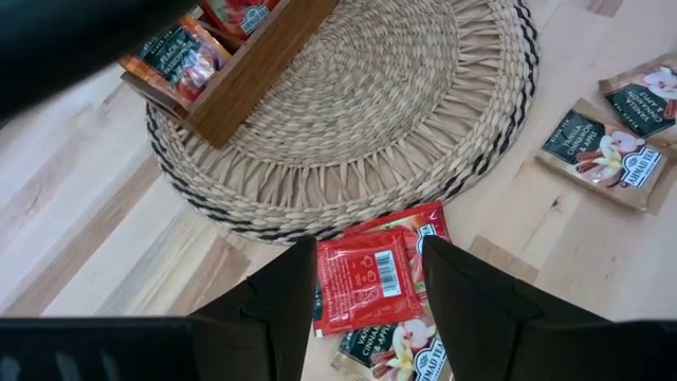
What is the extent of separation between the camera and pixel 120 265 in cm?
29.6

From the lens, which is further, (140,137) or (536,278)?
(140,137)

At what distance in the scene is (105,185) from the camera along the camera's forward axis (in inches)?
12.97

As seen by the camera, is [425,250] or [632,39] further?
[632,39]

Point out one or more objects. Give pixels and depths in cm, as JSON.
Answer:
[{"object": "dark green vanilla sachet", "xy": [397, 344], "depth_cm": 22.9}, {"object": "red sachet", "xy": [360, 277], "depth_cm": 24.1}]

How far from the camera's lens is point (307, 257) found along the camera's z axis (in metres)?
0.089

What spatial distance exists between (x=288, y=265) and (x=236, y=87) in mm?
248

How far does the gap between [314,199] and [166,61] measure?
0.541ft

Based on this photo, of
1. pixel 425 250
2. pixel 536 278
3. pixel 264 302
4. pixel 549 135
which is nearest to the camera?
pixel 264 302

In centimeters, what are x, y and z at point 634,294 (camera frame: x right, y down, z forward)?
(18.6, 6.4, 21.5)

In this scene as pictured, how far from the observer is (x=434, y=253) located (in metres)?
0.092

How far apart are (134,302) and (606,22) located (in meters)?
0.458

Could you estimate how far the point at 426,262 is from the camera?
0.328ft

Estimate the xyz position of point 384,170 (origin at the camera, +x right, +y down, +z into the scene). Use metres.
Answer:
(0.035, -0.018, 0.277)

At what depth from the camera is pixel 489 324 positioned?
0.221ft

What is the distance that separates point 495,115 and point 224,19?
249 mm

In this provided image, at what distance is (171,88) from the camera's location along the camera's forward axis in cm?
28.1

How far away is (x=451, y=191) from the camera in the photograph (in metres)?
0.258
